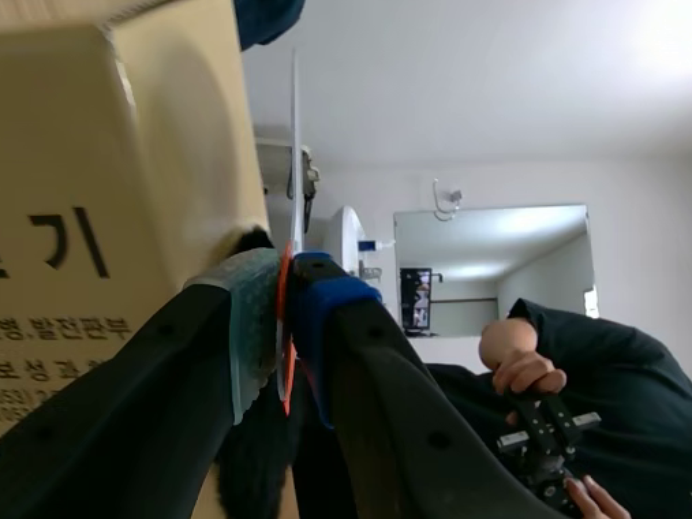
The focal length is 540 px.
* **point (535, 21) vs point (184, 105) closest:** point (184, 105)
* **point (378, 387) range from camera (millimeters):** 76
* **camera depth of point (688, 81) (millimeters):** 1668
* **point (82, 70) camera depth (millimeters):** 106
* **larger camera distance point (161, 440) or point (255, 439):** point (255, 439)
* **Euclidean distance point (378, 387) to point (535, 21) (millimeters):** 1555
